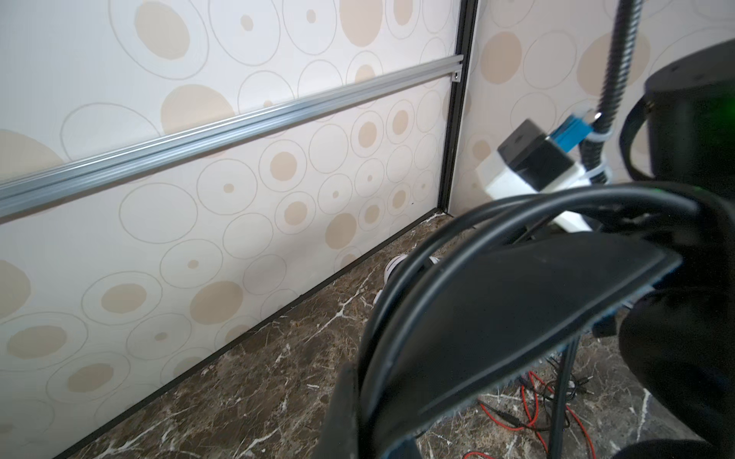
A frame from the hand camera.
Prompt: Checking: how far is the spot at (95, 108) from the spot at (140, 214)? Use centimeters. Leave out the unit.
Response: 14.8

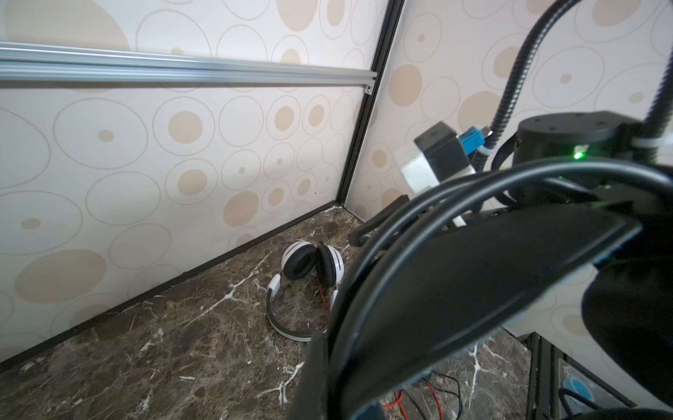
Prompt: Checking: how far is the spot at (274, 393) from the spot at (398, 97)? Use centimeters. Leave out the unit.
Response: 76.0

